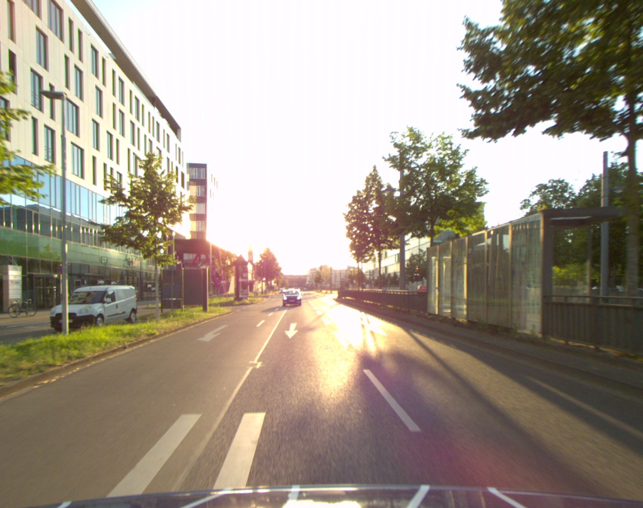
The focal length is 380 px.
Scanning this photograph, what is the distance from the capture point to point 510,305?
30.3 ft

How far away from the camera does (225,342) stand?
11877mm

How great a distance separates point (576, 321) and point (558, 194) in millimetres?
54652

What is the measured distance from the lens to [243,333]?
1393cm

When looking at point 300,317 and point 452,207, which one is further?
point 300,317

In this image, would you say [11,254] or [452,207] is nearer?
[452,207]

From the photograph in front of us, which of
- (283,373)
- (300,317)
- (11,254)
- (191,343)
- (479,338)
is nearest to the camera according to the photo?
(283,373)

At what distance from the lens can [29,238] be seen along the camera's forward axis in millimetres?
25948

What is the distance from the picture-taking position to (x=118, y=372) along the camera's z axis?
25.0 feet

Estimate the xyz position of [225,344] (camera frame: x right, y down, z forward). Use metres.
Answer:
(-2.95, 2.78, 11.26)

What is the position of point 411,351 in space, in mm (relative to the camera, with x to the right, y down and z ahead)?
(2190, 2446, 9425)

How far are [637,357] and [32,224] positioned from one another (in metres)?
33.0

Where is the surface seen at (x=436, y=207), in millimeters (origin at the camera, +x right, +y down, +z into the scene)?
(4380, -1707, 15425)

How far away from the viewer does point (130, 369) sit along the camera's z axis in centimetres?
790

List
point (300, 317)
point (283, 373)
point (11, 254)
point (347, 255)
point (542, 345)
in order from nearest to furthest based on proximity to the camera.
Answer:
point (283, 373), point (542, 345), point (300, 317), point (11, 254), point (347, 255)

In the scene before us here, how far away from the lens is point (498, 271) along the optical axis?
1015 cm

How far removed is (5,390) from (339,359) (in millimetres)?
6287

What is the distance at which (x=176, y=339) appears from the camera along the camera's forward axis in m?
12.7

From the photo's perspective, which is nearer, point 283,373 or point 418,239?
point 283,373

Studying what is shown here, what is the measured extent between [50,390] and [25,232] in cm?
2541

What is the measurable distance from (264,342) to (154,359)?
3450 mm

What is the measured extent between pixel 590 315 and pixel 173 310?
2276cm

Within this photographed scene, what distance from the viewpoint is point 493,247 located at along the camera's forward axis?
34.1 ft
